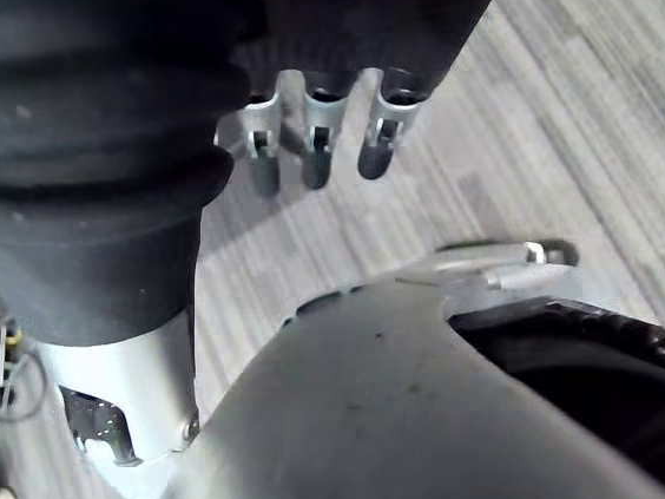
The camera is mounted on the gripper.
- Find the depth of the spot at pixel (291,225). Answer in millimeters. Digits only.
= 762
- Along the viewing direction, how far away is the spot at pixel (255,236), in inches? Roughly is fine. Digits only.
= 31
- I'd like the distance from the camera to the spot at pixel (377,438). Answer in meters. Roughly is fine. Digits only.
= 0.08
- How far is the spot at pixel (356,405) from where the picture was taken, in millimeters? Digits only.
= 112
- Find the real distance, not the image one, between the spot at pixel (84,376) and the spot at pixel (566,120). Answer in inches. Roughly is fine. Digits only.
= 29
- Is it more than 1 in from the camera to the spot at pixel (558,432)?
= Yep.
